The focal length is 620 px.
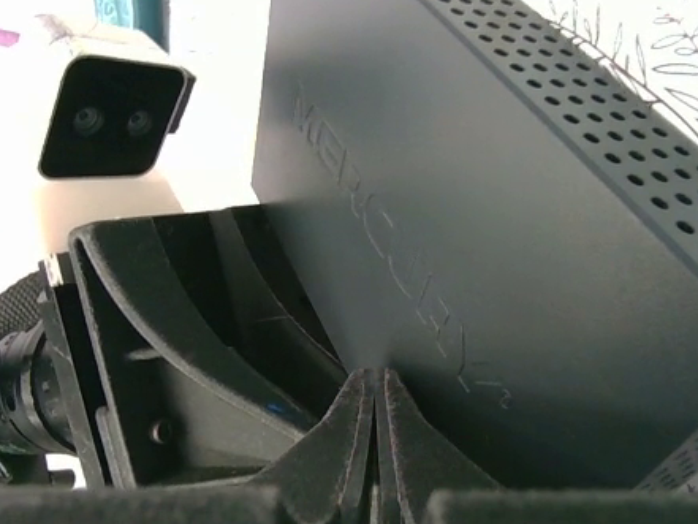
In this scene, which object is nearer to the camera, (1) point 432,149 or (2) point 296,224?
(1) point 432,149

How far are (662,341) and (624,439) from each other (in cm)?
1.8

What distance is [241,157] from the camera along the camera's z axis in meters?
0.316

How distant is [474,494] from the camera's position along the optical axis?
0.108 ft

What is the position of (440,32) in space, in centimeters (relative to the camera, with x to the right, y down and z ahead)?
(1.7, -4.2, 11.5)

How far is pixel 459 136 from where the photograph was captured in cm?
11.5

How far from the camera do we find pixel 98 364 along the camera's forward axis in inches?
6.85

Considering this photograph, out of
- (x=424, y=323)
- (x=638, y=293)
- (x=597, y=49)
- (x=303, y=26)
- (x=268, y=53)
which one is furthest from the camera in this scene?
(x=268, y=53)

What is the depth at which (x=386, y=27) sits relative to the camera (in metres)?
0.130

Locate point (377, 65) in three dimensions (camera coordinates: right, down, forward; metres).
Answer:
(0.006, -0.042, 0.136)

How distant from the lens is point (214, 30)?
1.072 feet

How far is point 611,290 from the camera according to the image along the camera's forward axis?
3.46 inches

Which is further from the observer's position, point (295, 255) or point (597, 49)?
point (295, 255)

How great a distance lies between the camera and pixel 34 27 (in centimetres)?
18.3

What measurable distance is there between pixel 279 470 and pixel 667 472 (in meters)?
0.057

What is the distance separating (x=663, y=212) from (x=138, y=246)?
140 mm

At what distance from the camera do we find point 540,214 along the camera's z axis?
0.099 meters

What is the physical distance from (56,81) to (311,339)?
0.101 m

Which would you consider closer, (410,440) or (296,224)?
(410,440)

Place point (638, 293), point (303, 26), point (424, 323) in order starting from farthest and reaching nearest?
point (303, 26) → point (424, 323) → point (638, 293)

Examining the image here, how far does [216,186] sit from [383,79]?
25.1cm

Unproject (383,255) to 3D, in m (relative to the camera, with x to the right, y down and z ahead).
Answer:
(0.008, -0.001, 0.147)

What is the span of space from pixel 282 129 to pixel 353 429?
11.1 cm
